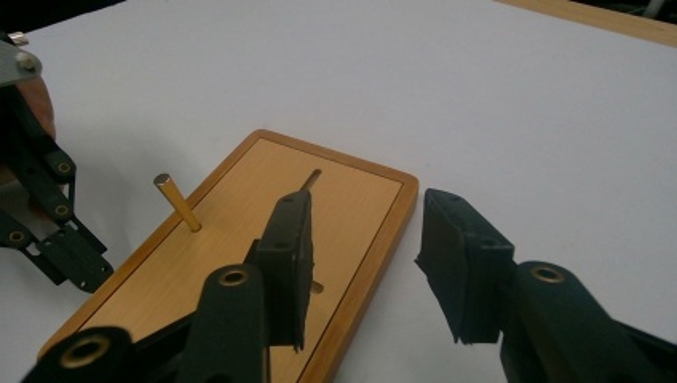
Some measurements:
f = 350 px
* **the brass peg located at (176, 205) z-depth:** 18 cm.
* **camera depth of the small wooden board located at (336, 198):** 20 cm.
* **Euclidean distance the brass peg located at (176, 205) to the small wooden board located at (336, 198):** 8 cm.
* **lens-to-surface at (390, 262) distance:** 19 cm.
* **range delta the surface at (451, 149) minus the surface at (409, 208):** 5 cm.
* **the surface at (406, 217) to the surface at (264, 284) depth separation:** 12 cm.
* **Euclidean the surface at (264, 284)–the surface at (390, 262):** 13 cm.
